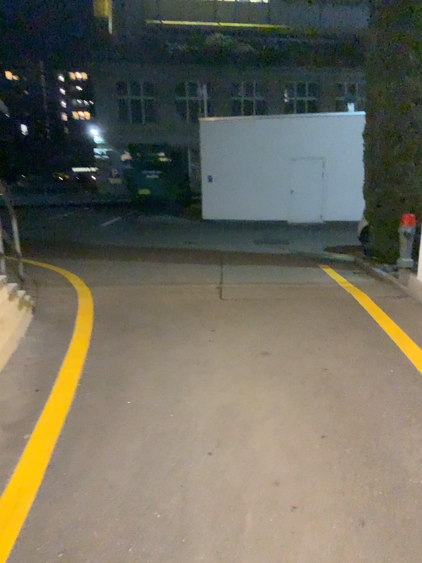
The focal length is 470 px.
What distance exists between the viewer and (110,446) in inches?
98.7

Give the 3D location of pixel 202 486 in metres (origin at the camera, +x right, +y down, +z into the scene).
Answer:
(-0.04, 0.99, 2.18)

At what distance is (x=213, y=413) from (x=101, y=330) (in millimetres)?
1855

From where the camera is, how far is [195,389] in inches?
124

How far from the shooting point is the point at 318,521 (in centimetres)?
195

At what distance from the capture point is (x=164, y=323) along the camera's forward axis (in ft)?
14.9

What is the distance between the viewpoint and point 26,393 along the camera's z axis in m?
3.12

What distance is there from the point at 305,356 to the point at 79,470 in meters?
1.97

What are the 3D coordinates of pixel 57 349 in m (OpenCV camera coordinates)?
(-1.27, 0.62, 3.86)

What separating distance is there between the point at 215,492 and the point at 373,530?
27.0 inches

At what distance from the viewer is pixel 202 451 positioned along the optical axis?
8.06 ft

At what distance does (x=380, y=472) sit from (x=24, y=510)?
5.41 ft

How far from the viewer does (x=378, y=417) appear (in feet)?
8.96

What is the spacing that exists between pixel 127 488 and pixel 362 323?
2.92 meters

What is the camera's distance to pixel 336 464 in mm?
2318

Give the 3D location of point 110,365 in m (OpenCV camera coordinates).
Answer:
(-0.77, 0.69, 3.56)

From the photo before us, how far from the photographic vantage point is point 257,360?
11.8 ft

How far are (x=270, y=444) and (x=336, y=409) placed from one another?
571 mm
